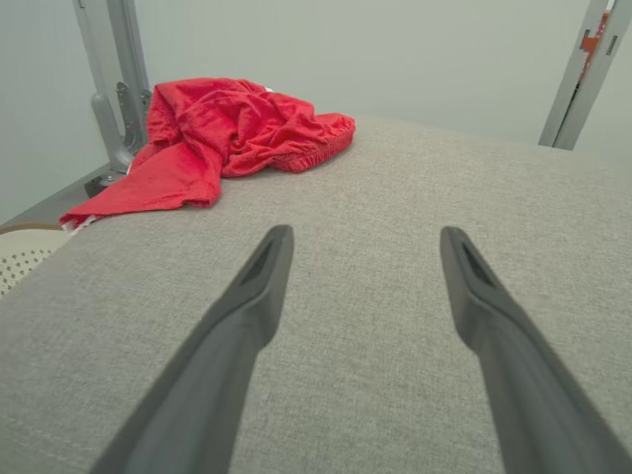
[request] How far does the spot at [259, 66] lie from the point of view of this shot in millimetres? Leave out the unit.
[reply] 852
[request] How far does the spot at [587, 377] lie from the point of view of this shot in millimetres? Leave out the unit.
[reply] 197
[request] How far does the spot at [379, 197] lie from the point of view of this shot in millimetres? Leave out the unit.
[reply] 330
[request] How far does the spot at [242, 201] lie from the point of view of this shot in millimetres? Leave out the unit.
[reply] 330
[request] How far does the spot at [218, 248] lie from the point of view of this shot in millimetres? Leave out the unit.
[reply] 282
